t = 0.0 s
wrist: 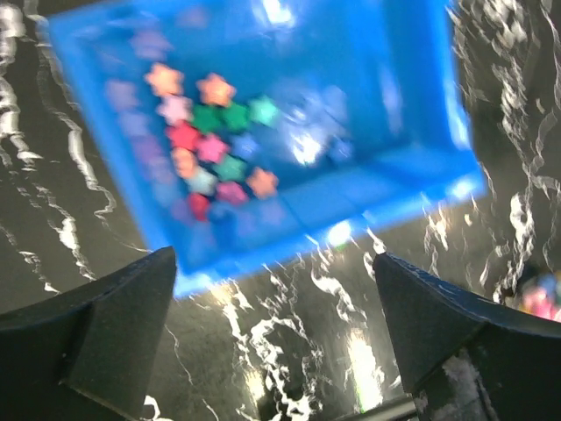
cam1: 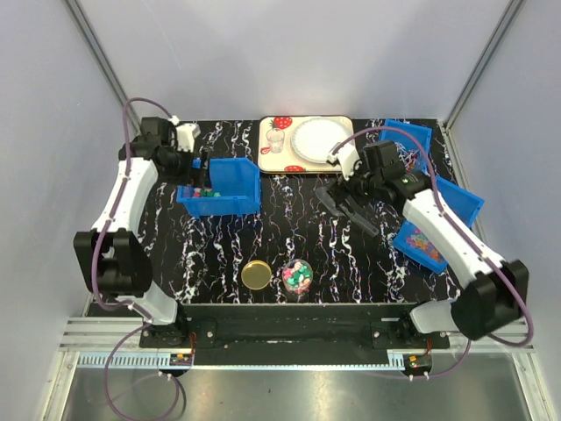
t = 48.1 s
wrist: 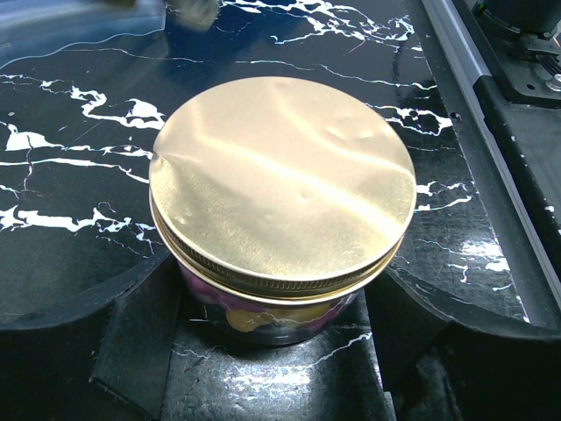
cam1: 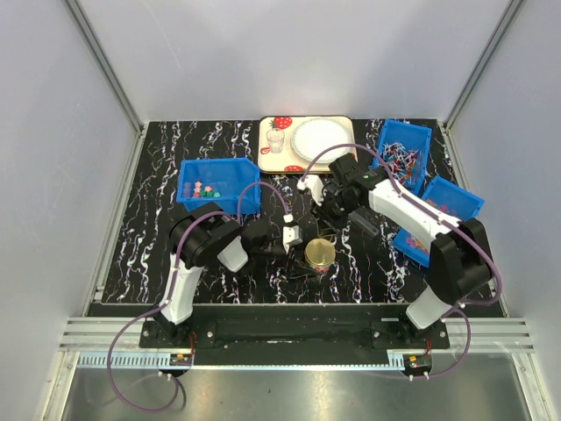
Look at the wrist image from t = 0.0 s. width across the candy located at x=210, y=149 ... 0.9 in
